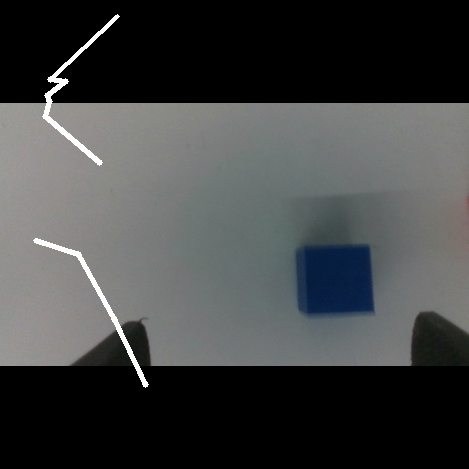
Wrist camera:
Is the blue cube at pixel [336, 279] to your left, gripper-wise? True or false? False
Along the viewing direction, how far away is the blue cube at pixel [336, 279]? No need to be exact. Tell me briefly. Looking through the camera, the blue cube at pixel [336, 279] is about 32 centimetres away.
